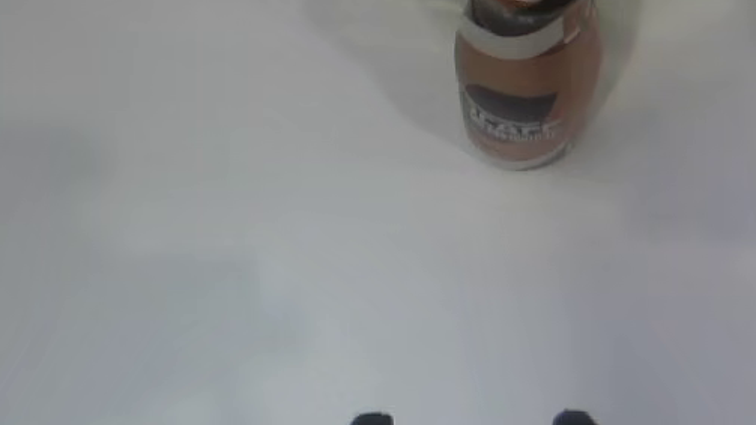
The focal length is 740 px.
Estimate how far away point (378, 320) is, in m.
0.351
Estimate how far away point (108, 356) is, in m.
0.358
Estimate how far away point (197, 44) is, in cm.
38.1
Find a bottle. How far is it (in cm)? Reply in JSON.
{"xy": [526, 41], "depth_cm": 24.4}
